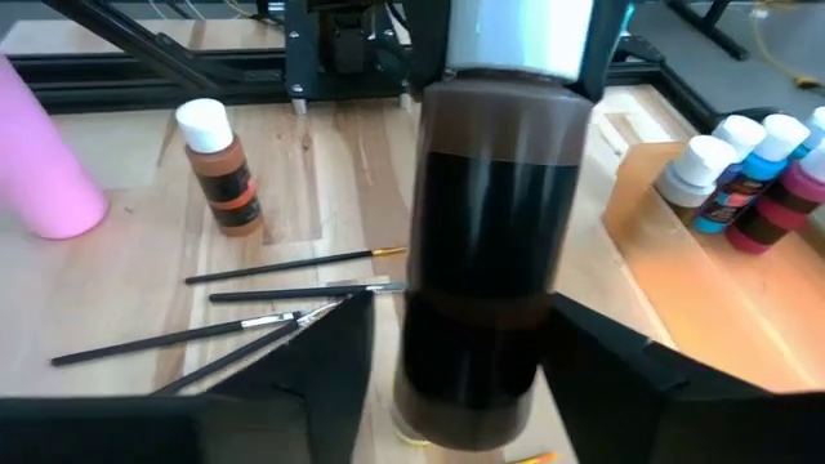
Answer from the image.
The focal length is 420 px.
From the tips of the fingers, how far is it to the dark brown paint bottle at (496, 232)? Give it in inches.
It measures 1.4 in.

